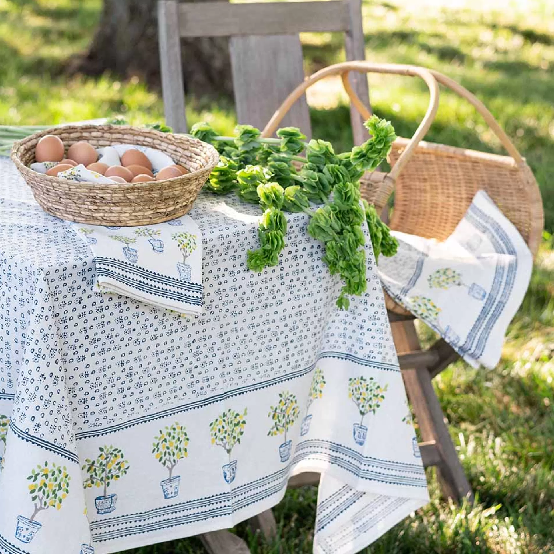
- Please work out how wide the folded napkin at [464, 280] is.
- Approximately 30 cm
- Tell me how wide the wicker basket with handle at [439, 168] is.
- Approximately 56 cm
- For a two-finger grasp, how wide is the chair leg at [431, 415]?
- Approximately 5 cm
